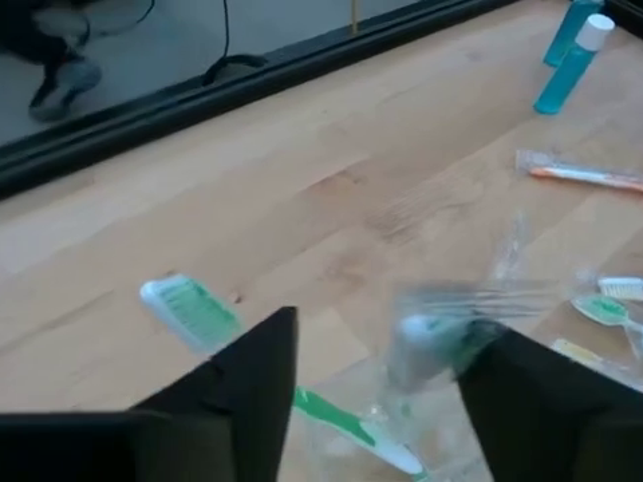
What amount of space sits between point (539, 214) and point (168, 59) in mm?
1946

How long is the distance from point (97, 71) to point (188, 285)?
2068mm

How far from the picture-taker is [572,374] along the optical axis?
6.8cm

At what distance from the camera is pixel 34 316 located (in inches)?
11.08

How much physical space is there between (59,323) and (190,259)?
0.298 ft

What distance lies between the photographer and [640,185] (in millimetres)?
377

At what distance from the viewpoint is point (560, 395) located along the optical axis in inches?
2.42

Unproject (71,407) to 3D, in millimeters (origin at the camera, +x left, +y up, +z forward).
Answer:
(145, -97, 252)

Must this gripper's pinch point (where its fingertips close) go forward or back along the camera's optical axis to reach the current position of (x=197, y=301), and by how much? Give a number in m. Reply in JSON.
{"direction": "forward", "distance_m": 0.020}

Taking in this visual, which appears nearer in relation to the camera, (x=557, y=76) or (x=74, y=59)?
(x=557, y=76)

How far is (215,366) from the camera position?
7.3 centimetres

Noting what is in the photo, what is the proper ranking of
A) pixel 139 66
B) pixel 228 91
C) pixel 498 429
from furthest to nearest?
pixel 139 66 → pixel 228 91 → pixel 498 429

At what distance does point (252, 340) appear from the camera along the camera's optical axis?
0.273 ft

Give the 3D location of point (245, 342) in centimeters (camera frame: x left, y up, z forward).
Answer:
(1.4, -1.9, 8.3)

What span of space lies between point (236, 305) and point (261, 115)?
0.630 ft

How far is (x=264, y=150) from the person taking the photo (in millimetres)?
377

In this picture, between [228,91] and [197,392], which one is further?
[228,91]

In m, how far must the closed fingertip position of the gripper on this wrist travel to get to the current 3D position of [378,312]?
0.191

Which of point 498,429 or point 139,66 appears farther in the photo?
point 139,66

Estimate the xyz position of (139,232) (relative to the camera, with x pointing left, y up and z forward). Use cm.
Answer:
(13.4, 0.6, 32.4)

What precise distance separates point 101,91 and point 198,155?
1.697 meters

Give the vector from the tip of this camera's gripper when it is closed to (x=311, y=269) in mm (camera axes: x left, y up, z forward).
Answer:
(20, -1, 204)

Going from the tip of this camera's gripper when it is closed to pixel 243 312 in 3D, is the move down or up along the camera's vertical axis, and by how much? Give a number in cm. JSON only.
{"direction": "down", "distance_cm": 2.8}

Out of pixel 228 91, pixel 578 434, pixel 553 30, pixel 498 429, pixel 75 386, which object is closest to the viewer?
pixel 578 434

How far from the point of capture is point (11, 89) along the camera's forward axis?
175.8cm

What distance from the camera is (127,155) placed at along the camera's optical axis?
14.41 inches

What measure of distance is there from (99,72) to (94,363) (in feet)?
6.319
